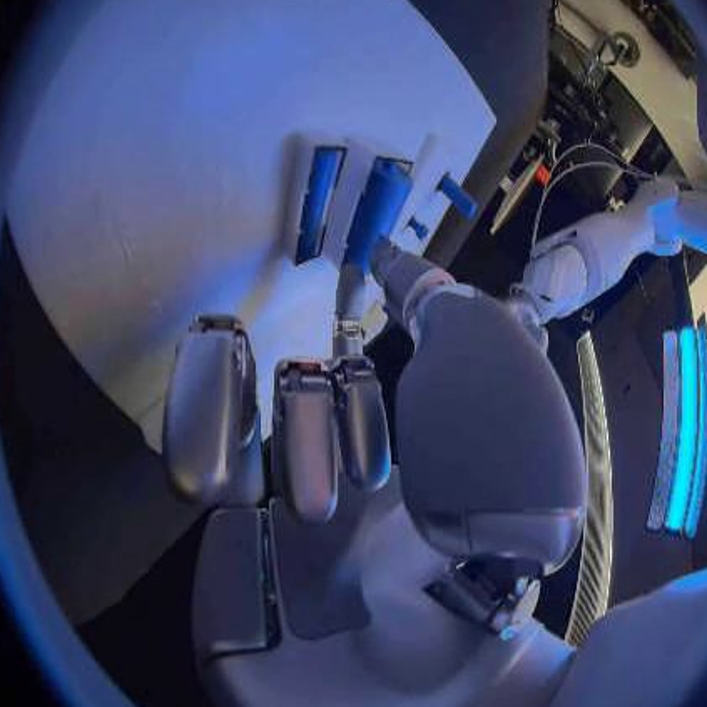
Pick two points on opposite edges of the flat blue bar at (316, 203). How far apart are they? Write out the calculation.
Actual size ≈ 5.6 cm
Edges: (302, 263), (331, 146)
Size in the image = √((331 − 302)² + (263 − 146)²) = 121 px
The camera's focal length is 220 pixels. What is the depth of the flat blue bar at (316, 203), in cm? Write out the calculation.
Distance from the camera = focal length × actual size / size in the image = 220 × 5.6 / 121 = 10.2 cm
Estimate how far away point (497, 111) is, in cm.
21.1
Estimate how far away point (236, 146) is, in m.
0.06
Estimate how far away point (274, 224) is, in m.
0.10
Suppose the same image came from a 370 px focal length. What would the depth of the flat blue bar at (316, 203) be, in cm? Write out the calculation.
Distance from the camera = focal length × actual size / size in the image = 370 × 5.6 / 121 = 17.1 cm
